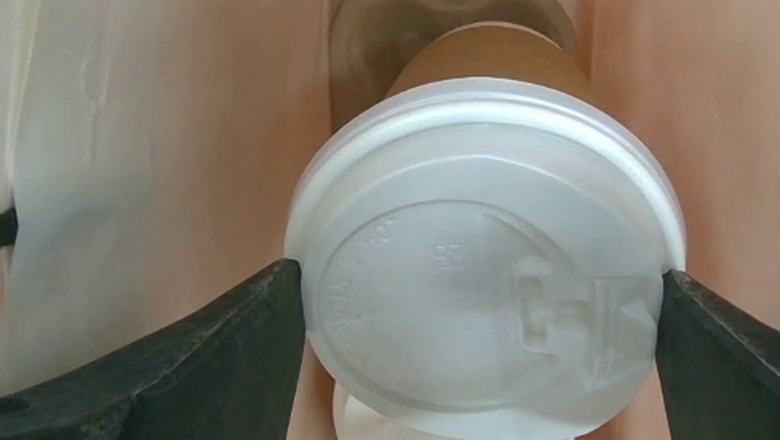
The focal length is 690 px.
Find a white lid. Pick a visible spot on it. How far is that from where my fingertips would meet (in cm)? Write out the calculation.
Where the fingertips would meet: pixel (479, 281), depth ≈ 14.9 cm
White lid: pixel (485, 236), depth ≈ 13.2 cm
Ahead = object depth - fingertip depth = 13.2 - 14.9 = -1.7 cm
Right of the fingertips ≈ 0.1 cm
Down from the fingertips ≈ -1.1 cm
Distance = sqrt(ahead^2 + right^2 + down^2) = sqrt((-1.7)^2 + 0.1^2 + (-1.1)^2) = 2.0 cm
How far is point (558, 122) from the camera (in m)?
0.129
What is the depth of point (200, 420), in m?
0.093
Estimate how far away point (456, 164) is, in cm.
12.6
